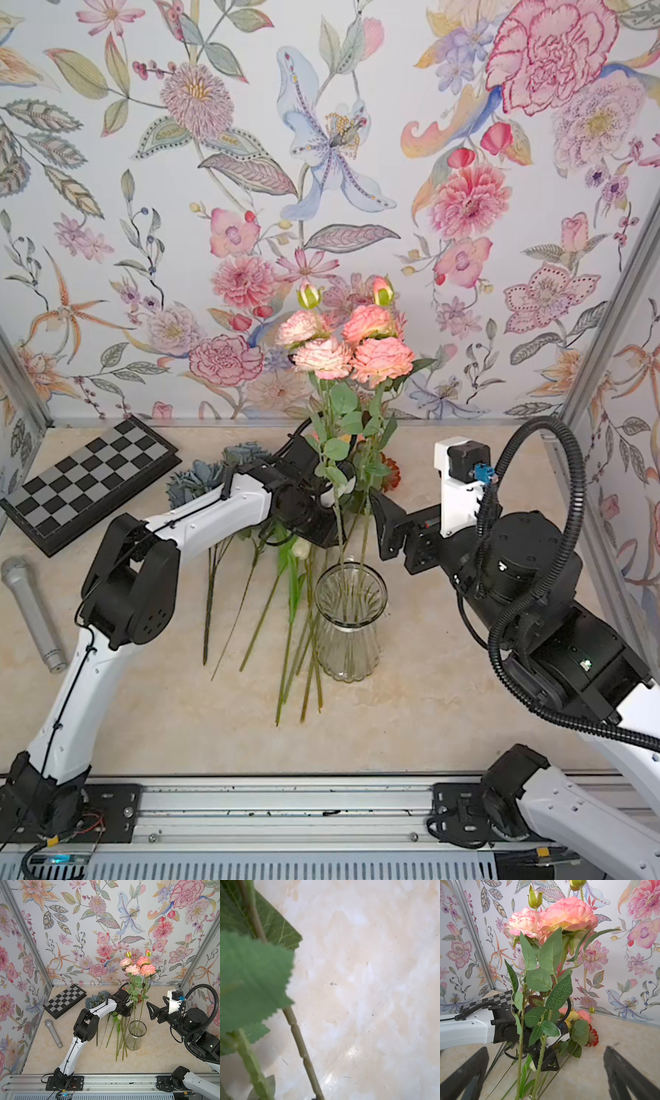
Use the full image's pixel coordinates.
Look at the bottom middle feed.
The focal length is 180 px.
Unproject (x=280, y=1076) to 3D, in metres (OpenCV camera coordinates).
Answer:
(-0.033, 0.055, 0.116)

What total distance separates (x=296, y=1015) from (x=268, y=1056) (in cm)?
3.2

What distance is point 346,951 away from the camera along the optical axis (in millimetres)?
151

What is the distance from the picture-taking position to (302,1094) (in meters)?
0.124

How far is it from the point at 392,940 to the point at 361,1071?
10.7cm

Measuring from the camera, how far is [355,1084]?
0.484ft

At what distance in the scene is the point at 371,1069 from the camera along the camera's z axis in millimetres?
157

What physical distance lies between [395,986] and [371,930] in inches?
1.93

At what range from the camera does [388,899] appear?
0.582ft

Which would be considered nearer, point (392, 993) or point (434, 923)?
point (392, 993)

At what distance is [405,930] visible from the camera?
0.186 metres

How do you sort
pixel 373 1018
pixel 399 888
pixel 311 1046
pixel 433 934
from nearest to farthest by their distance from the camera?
pixel 311 1046 < pixel 373 1018 < pixel 399 888 < pixel 433 934

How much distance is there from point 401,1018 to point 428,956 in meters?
0.063

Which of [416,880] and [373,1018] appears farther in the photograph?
[416,880]

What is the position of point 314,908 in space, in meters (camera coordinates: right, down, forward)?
(-0.013, -0.055, 0.139)

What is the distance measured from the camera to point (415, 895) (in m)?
0.195

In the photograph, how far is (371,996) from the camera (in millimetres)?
162
